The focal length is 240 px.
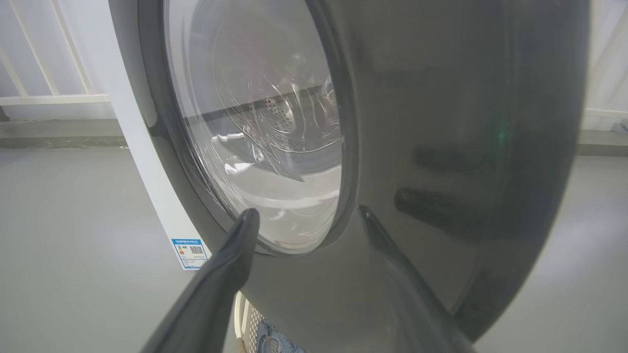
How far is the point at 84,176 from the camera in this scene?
3.221 ft

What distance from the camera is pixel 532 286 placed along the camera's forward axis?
58.0 cm

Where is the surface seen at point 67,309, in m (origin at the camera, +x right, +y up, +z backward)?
(-0.560, -0.322, -0.522)

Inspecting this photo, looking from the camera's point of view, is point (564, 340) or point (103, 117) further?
point (103, 117)

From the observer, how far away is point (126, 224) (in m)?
0.76

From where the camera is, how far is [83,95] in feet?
3.49

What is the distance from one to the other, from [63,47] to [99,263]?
3.060 feet

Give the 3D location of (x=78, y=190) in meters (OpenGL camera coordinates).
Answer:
(-0.893, -0.083, -0.900)

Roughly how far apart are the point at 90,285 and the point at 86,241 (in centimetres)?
18.2

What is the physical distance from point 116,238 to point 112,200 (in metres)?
0.22

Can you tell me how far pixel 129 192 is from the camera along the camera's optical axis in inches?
35.34

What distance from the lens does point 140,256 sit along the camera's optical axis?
655mm

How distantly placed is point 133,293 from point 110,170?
0.69 meters

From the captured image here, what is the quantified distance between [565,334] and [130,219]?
1180 mm

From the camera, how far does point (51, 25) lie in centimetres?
89.2

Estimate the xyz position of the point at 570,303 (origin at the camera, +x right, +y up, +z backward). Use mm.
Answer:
(608, -319, -533)

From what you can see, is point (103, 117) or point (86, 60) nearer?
point (86, 60)

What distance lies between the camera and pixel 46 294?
54.6 centimetres

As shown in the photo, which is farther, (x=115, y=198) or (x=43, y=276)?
(x=115, y=198)

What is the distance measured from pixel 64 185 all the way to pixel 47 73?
1.689ft

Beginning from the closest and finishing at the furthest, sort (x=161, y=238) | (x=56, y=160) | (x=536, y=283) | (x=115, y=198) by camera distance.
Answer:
(x=536, y=283) → (x=161, y=238) → (x=115, y=198) → (x=56, y=160)

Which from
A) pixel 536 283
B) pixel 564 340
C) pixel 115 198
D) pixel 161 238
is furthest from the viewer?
pixel 115 198

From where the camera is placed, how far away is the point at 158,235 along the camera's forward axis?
72.4cm
